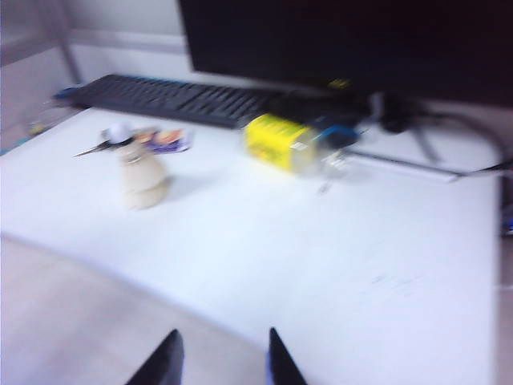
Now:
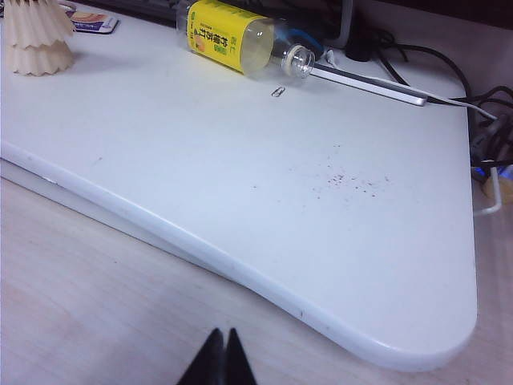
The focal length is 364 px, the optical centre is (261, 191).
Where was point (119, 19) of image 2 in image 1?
[193, 131]
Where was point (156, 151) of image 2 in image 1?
[238, 269]
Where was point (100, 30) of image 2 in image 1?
[181, 148]
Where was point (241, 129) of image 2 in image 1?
[297, 236]
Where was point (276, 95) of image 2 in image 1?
[323, 192]
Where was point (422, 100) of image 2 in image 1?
[451, 178]
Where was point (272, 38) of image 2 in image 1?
[313, 146]
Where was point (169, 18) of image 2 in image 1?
[230, 125]
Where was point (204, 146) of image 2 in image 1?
[271, 259]
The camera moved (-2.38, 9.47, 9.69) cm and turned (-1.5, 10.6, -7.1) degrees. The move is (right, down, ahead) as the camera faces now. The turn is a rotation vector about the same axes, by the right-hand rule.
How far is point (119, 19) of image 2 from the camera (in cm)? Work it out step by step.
In image 1: (193, 131)
Lens distortion: small
Corrected for the turn = (193, 131) rotated by (1.5, -10.6, 7.1) degrees = (129, 105)
Disparity in y = 105 - 19 = 86 px
Pixels from centre = 105 - 191 = -86 px
Depth = (focal length * move down - pixels from centre * move ahead) / disparity = (364 * 9.47 - (-86) * 9.69) / 86 = (3447.08 - (-833.34)) / 86 = 4280.42 / 86 = 49.8 cm
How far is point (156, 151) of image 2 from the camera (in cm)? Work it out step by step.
In image 1: (238, 269)
Lens distortion: small
Corrected for the turn = (238, 269) rotated by (1.5, -10.6, 7.1) degrees = (160, 254)
Disparity in y = 254 - 151 = 103 px
Pixels from centre = 254 - 191 = 63 px
Depth = (focal length * move down - pixels from centre * move ahead) / disparity = (364 * 9.47 - 63 * 9.69) / 103 = (3447.08 - 610.47) / 103 = 2836.61 / 103 = 27.5 cm
